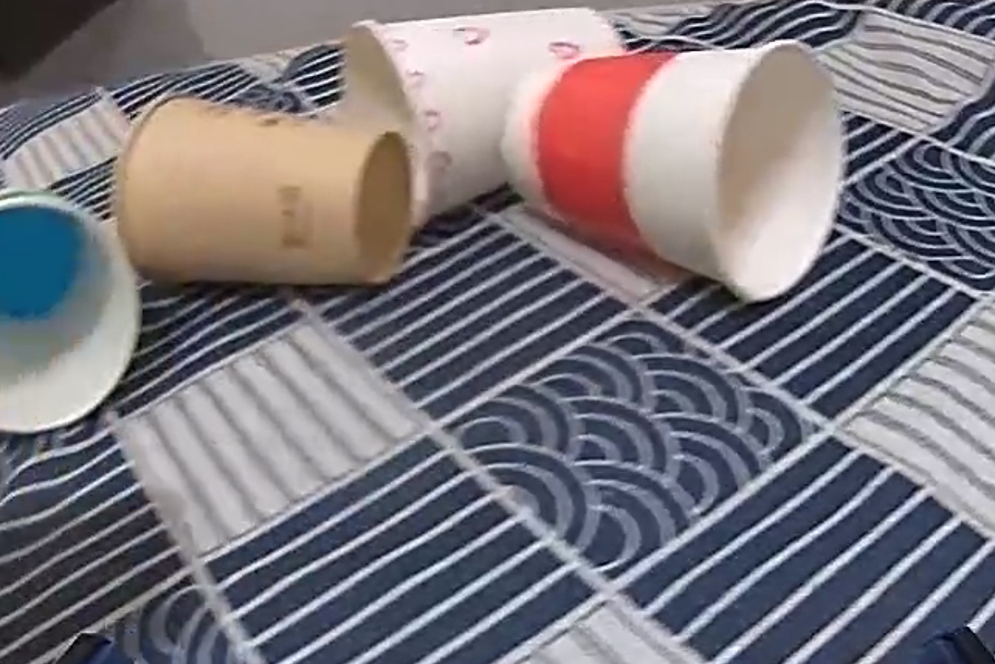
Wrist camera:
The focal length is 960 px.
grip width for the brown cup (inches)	2.2
